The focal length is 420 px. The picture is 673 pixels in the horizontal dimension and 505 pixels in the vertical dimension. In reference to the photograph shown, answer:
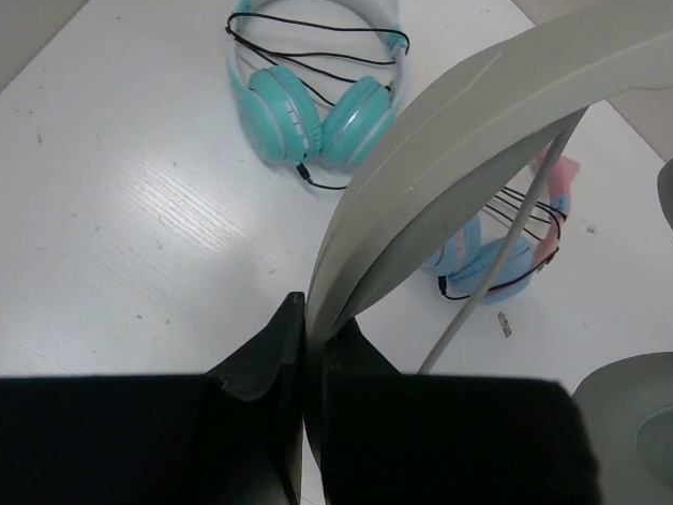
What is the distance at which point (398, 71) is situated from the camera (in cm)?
44.4

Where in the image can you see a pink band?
[561, 181]

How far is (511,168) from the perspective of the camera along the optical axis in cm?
8.8

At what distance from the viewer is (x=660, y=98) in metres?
0.48

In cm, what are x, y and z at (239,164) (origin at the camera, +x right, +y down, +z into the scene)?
(-9.6, -8.7, 42.0)

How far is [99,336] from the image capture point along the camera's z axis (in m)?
0.39

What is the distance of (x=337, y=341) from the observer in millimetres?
97

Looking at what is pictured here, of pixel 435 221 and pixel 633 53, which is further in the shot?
pixel 435 221

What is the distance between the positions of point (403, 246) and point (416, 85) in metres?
0.42

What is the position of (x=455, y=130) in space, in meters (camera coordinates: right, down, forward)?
(0.022, -0.022, 0.077)

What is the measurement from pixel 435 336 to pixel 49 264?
1.283 feet

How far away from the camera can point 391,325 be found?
457mm

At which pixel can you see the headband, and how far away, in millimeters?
(476, 125), 74 millimeters

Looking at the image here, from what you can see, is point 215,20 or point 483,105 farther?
point 215,20

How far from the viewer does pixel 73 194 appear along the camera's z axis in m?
0.38

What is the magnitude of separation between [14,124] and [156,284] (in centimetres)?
18.7

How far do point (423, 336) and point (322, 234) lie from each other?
0.16 meters

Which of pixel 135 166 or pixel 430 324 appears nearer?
pixel 135 166

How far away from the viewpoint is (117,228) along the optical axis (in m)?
0.39
